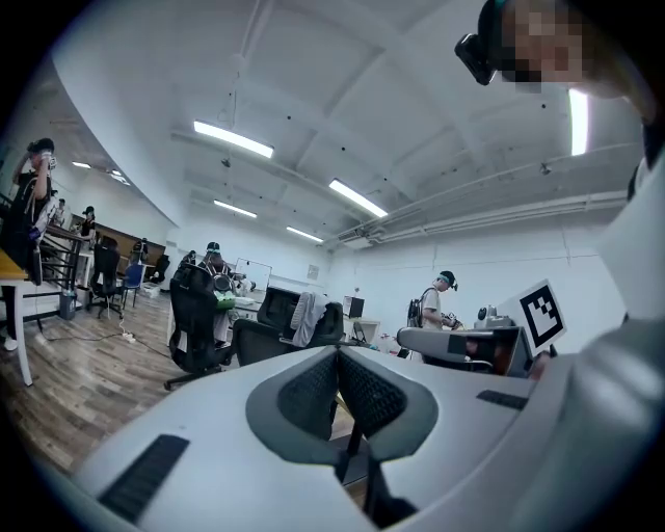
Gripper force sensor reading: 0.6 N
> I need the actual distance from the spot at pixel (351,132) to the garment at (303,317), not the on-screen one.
Looks like 3.00 m.
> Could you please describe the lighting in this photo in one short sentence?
The room is brightly lit by long ceiling lights.
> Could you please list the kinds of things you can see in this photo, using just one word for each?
People, chairs, tables, lights, caps, backpack, whiteboard, marker, gripper, floor, ceiling
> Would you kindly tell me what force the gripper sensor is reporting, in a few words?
It reads 0.6 N.
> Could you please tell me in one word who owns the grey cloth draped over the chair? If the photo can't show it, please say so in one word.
Unknown
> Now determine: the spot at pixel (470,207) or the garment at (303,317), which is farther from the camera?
The spot at pixel (470,207) is deeper.
